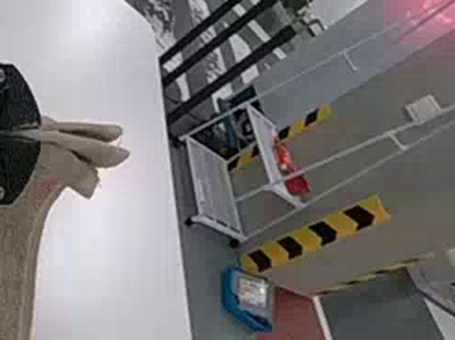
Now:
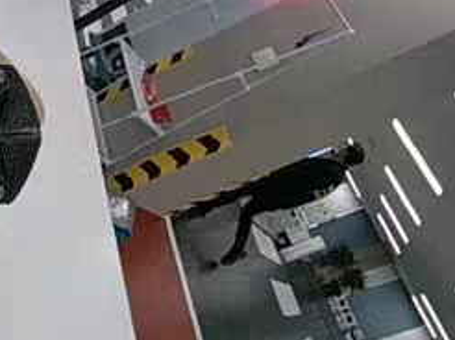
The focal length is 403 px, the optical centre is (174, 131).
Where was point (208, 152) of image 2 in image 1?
[359, 227]
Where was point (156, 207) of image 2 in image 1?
[300, 288]
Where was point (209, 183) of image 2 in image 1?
[366, 262]
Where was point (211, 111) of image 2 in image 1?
[359, 179]
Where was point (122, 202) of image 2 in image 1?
[260, 286]
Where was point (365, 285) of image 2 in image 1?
out of view
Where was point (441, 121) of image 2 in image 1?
out of view
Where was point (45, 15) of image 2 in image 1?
[124, 120]
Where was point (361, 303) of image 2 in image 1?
out of view
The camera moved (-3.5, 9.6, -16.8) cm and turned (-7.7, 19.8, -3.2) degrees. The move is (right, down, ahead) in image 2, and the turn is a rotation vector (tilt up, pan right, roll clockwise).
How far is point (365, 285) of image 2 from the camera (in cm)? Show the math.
In image 1: out of view, so can't triangulate
Depth by eye ≈ 1289.8 cm
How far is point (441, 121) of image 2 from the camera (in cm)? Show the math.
In image 1: out of view, so can't triangulate
Depth by eye ≈ 444.2 cm
